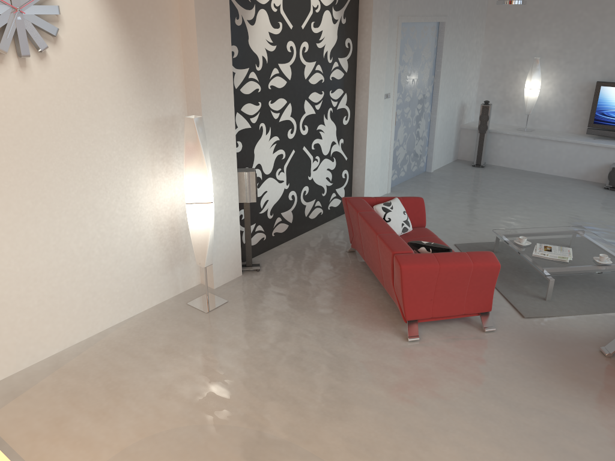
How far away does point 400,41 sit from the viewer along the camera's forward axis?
747 centimetres

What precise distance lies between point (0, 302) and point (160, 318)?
1.35 m

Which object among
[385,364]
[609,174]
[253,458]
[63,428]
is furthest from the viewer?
[609,174]

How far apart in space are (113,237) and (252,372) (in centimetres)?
165

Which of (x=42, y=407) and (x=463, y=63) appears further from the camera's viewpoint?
(x=463, y=63)

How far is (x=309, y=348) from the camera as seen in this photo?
14.5 ft

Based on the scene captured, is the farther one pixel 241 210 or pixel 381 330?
pixel 241 210

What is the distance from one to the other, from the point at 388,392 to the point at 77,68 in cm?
331

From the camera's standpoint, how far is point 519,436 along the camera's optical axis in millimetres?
3519

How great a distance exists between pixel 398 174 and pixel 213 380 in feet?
18.0

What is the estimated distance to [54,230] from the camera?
161 inches

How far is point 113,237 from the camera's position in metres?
4.52

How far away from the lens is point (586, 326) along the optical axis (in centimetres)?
476

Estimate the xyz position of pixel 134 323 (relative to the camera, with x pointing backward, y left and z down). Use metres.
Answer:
(-4.77, 1.55, 0.84)

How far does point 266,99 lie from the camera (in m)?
5.62

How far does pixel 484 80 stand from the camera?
397 inches

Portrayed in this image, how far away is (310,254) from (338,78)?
220 centimetres

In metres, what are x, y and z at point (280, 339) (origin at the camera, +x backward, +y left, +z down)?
(-4.55, 0.23, 0.93)

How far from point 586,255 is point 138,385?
448cm

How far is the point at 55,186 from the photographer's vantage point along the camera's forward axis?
4.01m

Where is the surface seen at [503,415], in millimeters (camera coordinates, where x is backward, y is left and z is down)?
(-3698, -1361, 1286)

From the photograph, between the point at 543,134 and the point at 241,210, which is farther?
the point at 543,134

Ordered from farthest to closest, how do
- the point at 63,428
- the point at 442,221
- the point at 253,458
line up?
the point at 442,221 > the point at 63,428 > the point at 253,458
